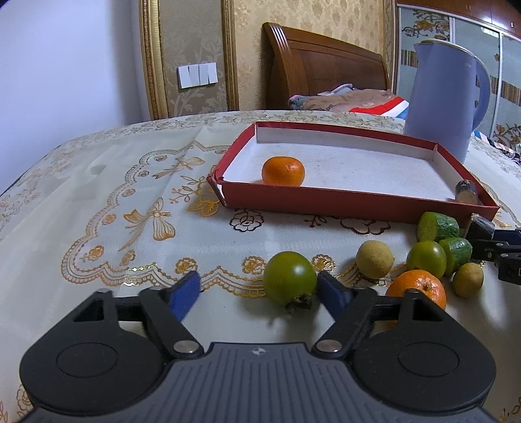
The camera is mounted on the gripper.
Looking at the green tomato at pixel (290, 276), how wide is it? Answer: 3.0 cm
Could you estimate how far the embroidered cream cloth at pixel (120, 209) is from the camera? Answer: 24.4 cm
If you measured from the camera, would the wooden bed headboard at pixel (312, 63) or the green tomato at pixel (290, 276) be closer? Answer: The green tomato
